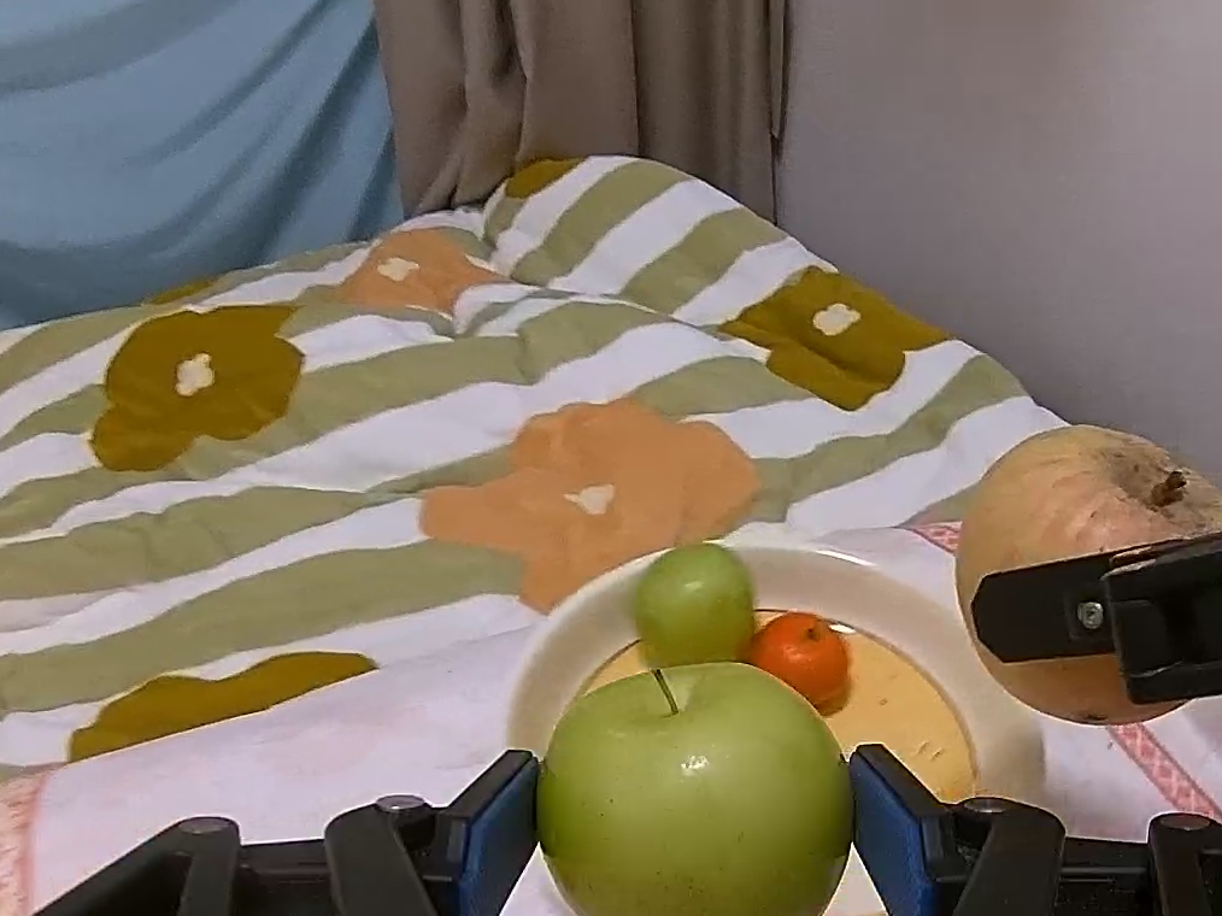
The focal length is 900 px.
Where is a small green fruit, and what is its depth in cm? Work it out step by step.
Pixel: (695, 599)
Edges: (633, 614), (755, 597)
Apparent size = √((755 - 633)² + (614 - 597)²) = 123 px
Real size ≈ 4.8 cm
Depth = focal length · real size / apparent size = 900 · 4.8 / 123 = 35.1 cm
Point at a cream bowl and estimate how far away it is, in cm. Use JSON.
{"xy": [557, 663], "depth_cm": 35.1}
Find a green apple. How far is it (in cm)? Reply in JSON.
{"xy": [695, 821], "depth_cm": 12.3}
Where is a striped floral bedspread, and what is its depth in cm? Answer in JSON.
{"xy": [252, 441], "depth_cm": 78.0}
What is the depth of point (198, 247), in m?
1.232
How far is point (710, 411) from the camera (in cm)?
82.1
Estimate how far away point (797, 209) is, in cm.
145.2
